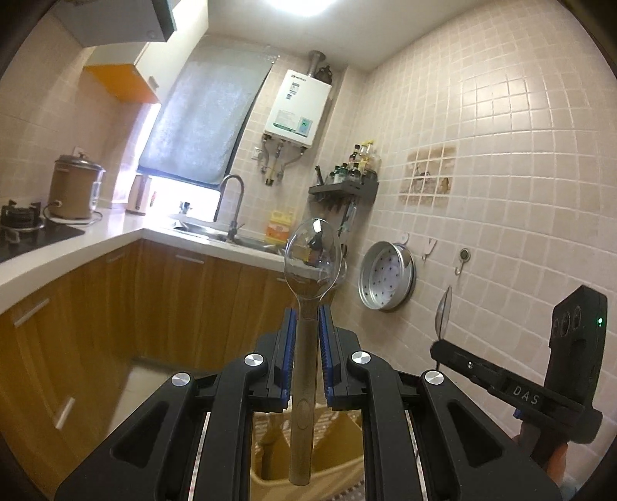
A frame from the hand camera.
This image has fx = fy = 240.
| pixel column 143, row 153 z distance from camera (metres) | 1.25 |
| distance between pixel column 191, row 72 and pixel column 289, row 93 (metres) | 0.79 |
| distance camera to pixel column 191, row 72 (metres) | 1.21 |
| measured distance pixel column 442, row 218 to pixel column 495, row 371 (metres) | 0.70 |
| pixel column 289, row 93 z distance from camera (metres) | 1.36 |
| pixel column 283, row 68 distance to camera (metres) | 1.40 |
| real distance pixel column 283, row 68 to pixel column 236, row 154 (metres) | 0.81 |
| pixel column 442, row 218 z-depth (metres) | 0.69 |
